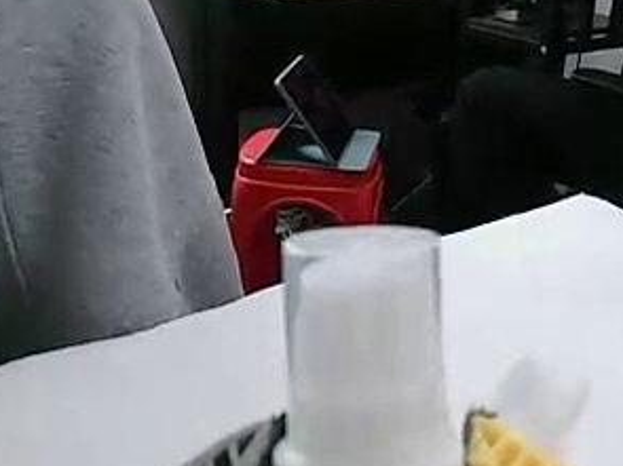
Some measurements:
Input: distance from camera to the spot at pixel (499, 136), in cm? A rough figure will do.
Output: 181 cm
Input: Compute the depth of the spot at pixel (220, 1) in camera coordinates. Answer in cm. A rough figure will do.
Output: 248 cm
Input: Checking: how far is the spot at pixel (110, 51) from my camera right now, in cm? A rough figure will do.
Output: 59 cm
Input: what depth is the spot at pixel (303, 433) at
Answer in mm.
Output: 114 mm
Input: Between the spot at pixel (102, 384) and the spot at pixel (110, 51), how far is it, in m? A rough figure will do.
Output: 0.20 m
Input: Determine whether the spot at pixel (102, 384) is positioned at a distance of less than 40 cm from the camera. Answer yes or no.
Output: no
